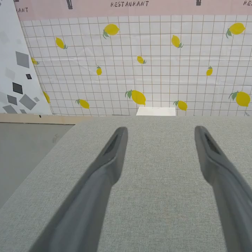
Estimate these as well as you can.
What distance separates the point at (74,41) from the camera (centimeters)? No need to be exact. 82
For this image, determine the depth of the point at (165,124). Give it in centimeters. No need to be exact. 42
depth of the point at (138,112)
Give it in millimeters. 893
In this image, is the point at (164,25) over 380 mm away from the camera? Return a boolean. True
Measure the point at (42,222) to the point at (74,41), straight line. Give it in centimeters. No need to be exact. 78
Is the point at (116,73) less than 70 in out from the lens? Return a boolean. True
